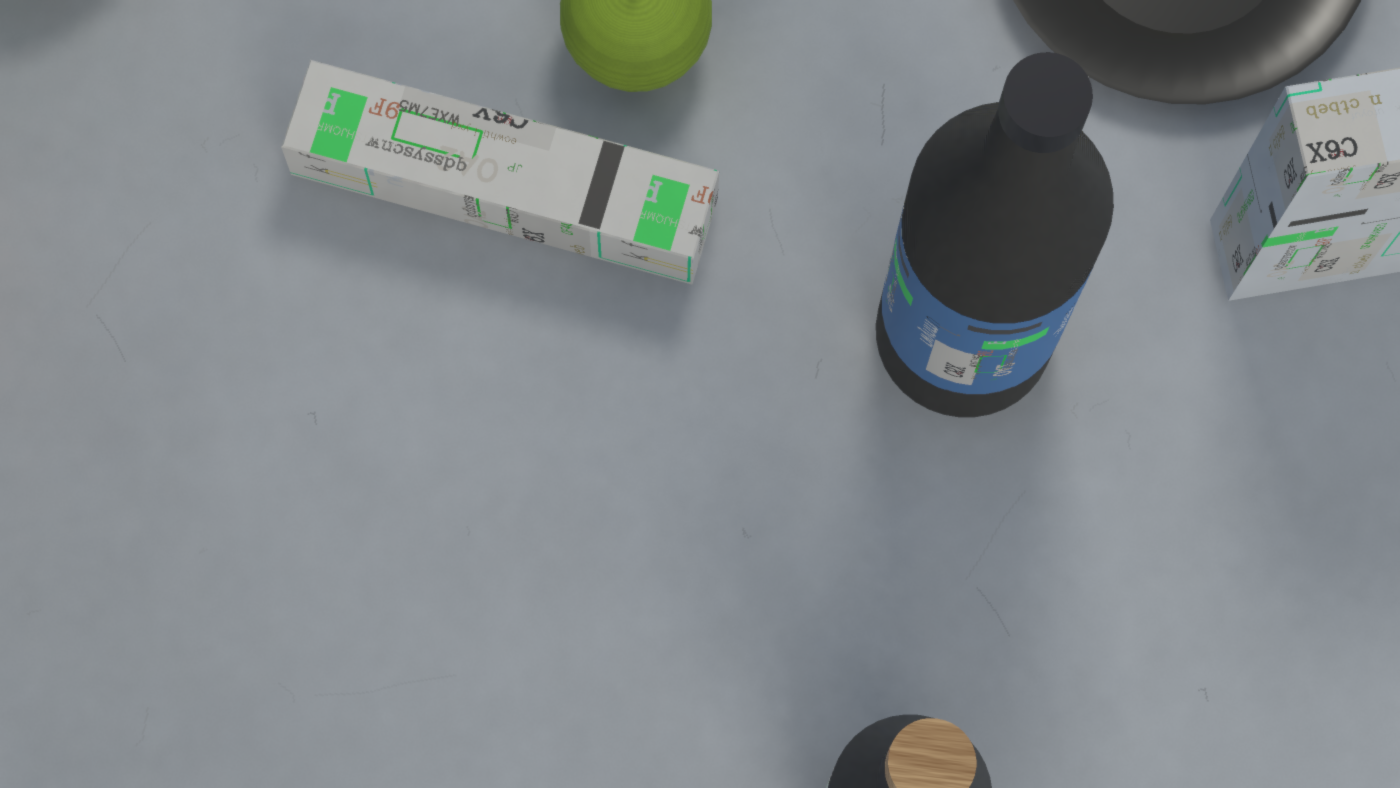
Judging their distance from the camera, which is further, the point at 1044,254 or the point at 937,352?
the point at 937,352

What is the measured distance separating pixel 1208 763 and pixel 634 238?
12.66 inches

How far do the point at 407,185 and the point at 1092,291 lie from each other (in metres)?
0.29

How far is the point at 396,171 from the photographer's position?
132.6 centimetres

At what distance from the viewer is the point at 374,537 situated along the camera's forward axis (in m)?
1.33

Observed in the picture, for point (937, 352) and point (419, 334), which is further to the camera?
point (419, 334)

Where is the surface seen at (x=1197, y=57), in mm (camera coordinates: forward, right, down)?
(1373, 215, -146)

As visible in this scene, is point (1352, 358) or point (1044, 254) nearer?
point (1044, 254)

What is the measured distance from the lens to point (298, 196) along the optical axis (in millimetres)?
1364

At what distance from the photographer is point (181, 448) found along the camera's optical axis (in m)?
1.34

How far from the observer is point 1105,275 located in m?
1.36

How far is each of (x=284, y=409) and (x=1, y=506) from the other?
0.12 metres

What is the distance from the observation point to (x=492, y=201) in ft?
4.34

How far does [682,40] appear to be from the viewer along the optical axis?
133.2 centimetres

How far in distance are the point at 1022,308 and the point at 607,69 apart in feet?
0.81

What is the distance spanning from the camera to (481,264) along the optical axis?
1357 millimetres

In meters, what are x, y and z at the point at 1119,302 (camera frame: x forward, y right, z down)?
(1.357, 0.179, -0.039)

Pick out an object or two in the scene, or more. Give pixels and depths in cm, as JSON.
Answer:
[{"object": "box", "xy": [501, 171], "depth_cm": 132.6}]
